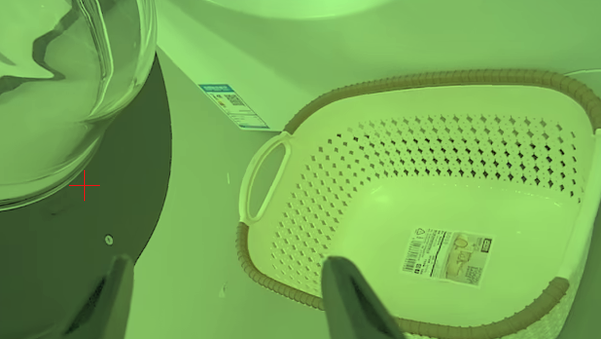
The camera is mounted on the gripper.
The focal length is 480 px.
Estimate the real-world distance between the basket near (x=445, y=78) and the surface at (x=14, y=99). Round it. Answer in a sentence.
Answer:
From the basket near (x=445, y=78) to the surface at (x=14, y=99) it is 37 centimetres.
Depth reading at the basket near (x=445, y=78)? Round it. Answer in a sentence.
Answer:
From the lens, the basket near (x=445, y=78) is about 48 centimetres away.
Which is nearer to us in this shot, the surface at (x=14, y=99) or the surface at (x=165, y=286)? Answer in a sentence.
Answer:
In this photo, of the surface at (x=14, y=99) and the surface at (x=165, y=286), the one closer to the camera is the surface at (x=14, y=99).
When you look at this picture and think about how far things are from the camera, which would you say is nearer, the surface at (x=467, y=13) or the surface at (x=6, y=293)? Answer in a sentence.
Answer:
Of the surface at (x=467, y=13) and the surface at (x=6, y=293), nearest the camera position is the surface at (x=6, y=293).
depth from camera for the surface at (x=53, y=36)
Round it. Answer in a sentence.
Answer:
The image puts the surface at (x=53, y=36) at a depth of 26 centimetres.
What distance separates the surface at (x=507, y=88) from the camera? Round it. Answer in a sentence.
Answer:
The surface at (x=507, y=88) lies at roughly 46 centimetres from the camera.
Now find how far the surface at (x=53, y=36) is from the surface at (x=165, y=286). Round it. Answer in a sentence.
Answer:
Measured point to point, the surface at (x=165, y=286) and the surface at (x=53, y=36) are 54 centimetres apart.
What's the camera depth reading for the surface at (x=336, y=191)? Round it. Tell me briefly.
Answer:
The depth of the surface at (x=336, y=191) is 61 centimetres.
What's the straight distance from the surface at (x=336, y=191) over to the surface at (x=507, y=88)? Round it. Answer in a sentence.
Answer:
The distance from the surface at (x=336, y=191) to the surface at (x=507, y=88) is 23 centimetres.
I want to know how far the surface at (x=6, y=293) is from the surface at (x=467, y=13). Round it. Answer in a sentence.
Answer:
The Euclidean distance from the surface at (x=6, y=293) to the surface at (x=467, y=13) measures 39 centimetres.
